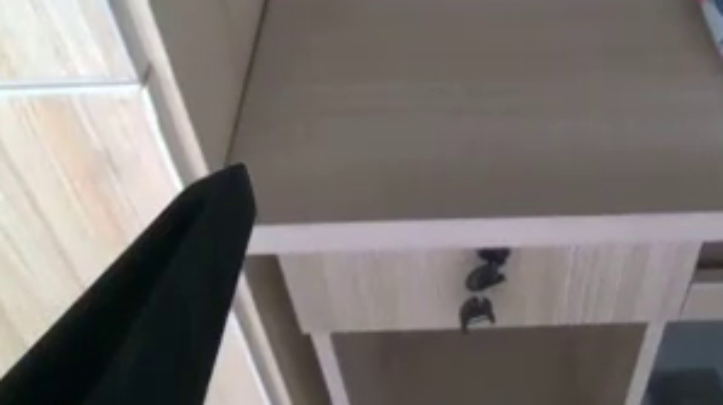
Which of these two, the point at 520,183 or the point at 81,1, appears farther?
the point at 520,183

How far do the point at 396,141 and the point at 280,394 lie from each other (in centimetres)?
25.1

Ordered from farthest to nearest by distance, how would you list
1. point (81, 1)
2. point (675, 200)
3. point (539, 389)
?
point (539, 389)
point (675, 200)
point (81, 1)

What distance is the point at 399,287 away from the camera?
1.771 ft

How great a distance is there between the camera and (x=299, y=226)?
483mm

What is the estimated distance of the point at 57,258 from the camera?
1.684ft

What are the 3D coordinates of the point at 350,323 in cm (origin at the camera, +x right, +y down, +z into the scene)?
(-0.6, 8.8, 57.5)

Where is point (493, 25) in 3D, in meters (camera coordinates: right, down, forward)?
(0.099, -0.131, 0.589)

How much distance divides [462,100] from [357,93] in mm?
71

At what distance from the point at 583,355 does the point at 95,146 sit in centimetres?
64.2

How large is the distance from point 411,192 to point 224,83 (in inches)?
5.38

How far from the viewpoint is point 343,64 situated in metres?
0.574

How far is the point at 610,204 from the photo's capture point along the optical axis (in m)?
0.468

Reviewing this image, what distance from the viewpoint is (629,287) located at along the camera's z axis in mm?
535

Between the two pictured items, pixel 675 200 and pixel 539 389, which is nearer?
pixel 675 200

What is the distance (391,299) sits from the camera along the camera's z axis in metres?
0.551

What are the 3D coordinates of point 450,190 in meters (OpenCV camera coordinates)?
(0.055, -0.006, 0.488)

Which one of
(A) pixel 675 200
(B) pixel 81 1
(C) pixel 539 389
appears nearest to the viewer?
(B) pixel 81 1

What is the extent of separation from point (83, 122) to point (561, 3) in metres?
0.355

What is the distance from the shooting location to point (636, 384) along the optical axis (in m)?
0.663

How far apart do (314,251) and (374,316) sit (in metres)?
0.098

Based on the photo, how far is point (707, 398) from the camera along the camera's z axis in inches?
40.30
